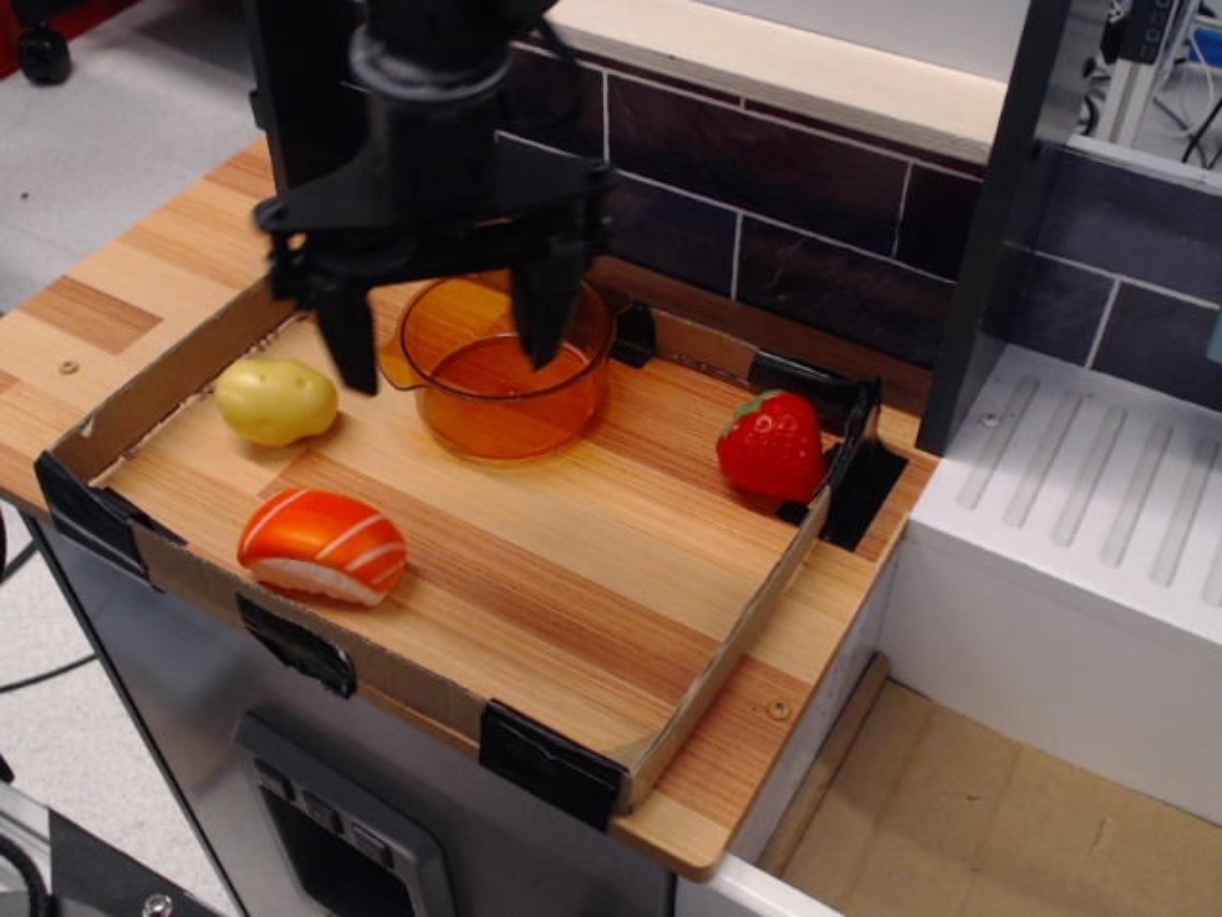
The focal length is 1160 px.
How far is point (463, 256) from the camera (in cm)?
34.3
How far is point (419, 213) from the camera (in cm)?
31.8
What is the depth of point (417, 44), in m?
0.280
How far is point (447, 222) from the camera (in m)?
0.320
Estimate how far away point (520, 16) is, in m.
0.282
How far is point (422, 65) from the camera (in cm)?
28.4
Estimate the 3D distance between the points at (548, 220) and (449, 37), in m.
0.075
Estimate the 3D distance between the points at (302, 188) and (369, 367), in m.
0.058
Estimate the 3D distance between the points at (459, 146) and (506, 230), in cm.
4.5
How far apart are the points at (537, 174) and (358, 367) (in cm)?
8.0
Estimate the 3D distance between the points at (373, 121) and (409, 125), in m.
0.042
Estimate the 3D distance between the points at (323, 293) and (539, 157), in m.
0.074
